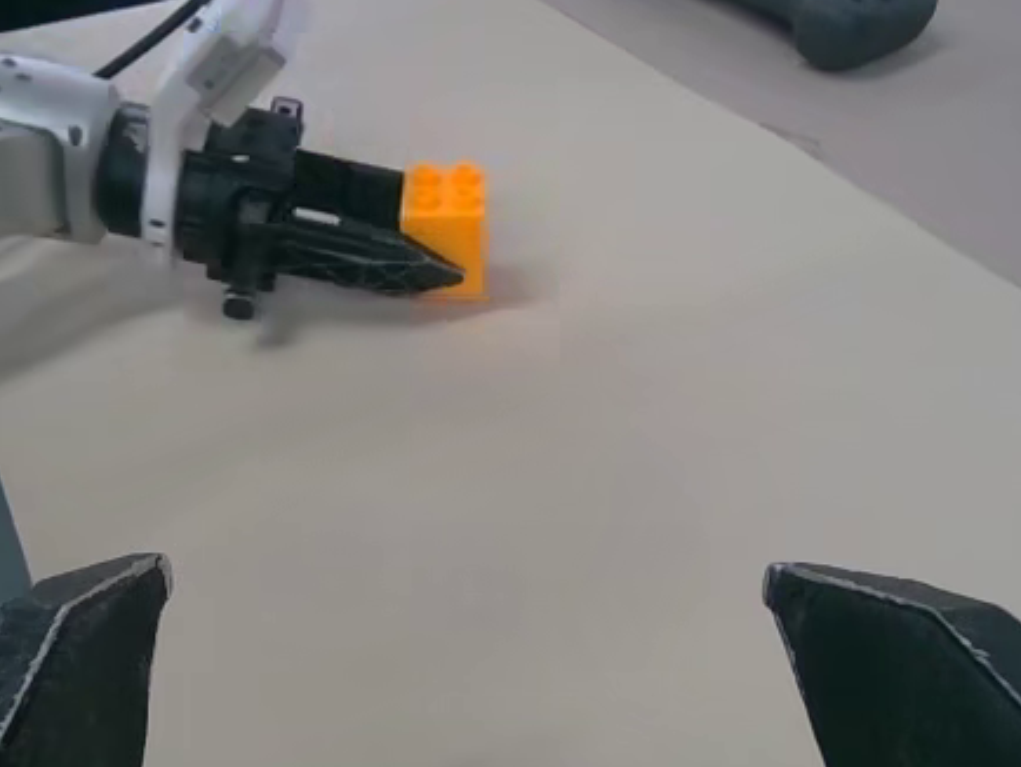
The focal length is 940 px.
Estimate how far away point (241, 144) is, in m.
0.345
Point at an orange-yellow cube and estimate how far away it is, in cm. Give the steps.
Position in the image: (438, 212)
Edge pixels: (401, 231), (485, 231)
Span in pixels = 485 − 401 = 84 px
Real span ≈ 3.2 cm
Distance from the camera = focal length × real span / span in pixels = 940 × 3.2 / 84 = 35.8 cm
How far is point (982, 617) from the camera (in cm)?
7.5
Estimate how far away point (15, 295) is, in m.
0.387
